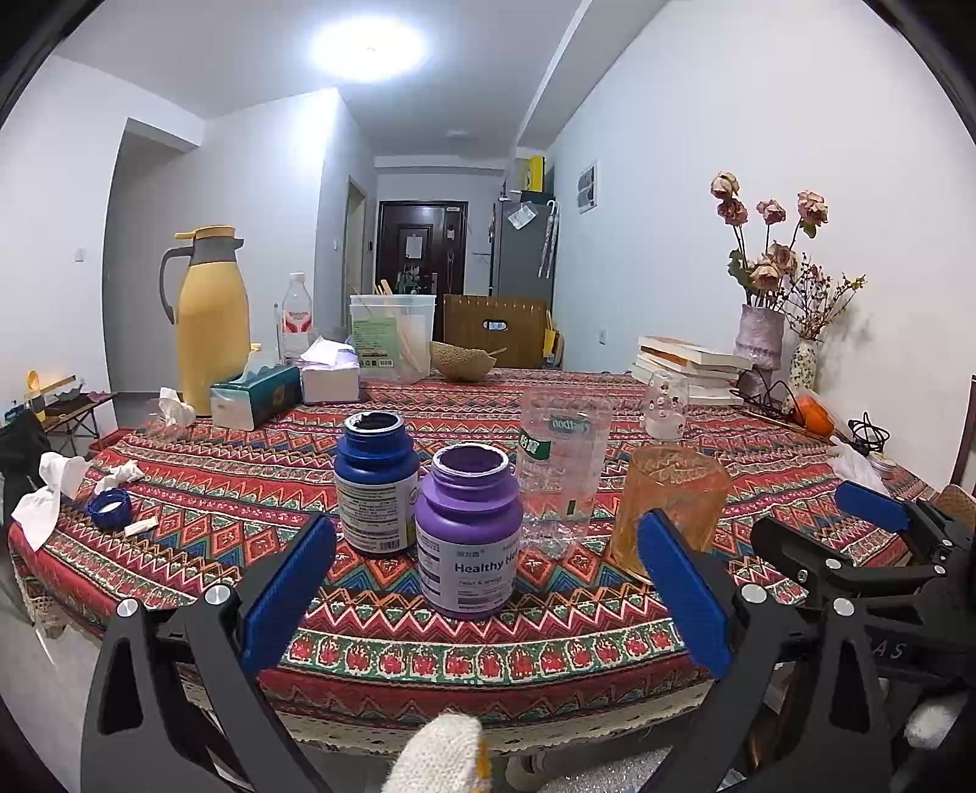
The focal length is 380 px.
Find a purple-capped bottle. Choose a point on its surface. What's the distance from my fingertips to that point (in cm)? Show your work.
Where the fingertips would meet: at (484, 508), depth ≈ 13.1 cm
Purple-capped bottle: at (469, 507), depth ≈ 18.7 cm
Ahead = object depth − fingertip depth = 18.7 − 13.1 = 5.6 cm
Right of the fingertips ≈ -0.8 cm
Down from the fingertips ≈ 1.5 cm
Distance = √(ahead² + right² + down²) = √(5.6² + (-0.8)² + 1.5²) = 5.9 cm
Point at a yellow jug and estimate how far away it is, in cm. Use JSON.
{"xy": [211, 318], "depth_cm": 46.0}
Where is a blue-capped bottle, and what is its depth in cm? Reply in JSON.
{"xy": [377, 463], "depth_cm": 24.0}
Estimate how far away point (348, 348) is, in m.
0.684
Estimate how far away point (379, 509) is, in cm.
24.4
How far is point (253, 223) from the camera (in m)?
2.349
